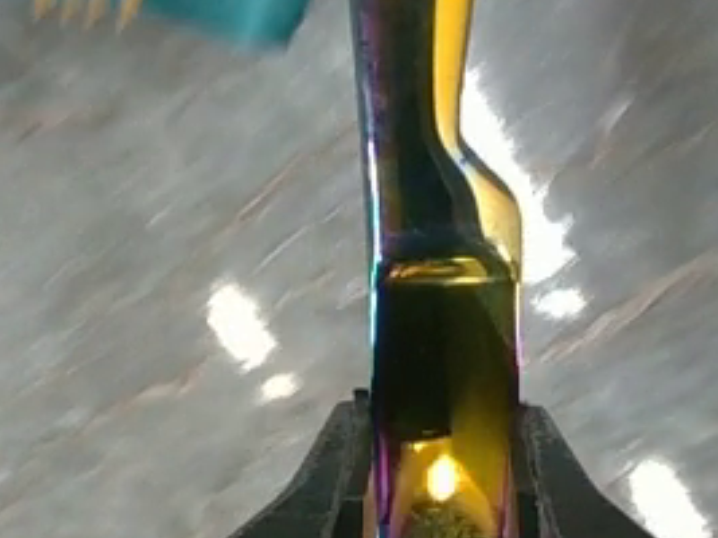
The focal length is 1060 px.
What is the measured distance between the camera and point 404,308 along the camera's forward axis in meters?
0.133

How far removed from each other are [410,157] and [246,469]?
185mm

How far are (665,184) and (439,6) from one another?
108 mm

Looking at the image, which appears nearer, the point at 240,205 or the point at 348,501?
the point at 348,501

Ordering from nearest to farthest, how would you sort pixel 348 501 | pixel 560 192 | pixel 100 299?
pixel 348 501 < pixel 560 192 < pixel 100 299

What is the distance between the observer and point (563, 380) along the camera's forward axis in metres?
0.247

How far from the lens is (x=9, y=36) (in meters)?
0.242

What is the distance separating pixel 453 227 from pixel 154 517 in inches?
8.45

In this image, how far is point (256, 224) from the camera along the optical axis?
249 millimetres

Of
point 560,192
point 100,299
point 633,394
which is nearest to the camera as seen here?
point 560,192

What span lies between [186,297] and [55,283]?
3.7cm

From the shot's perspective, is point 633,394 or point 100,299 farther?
point 100,299

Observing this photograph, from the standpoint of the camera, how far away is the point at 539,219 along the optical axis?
0.226 metres

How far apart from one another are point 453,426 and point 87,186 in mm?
150

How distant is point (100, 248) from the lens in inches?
10.53

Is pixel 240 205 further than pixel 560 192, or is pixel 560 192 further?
pixel 240 205

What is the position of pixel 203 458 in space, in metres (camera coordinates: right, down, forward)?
(-0.043, 0.053, 0.297)

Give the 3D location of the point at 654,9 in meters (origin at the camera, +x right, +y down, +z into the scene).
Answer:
(0.056, -0.049, 0.195)

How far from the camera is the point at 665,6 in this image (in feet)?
0.637

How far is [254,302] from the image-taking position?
26.2 centimetres

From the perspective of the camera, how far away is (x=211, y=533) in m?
0.313

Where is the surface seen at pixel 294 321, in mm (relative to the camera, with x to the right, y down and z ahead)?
(-15, 13, 261)

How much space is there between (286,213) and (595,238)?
0.071 metres
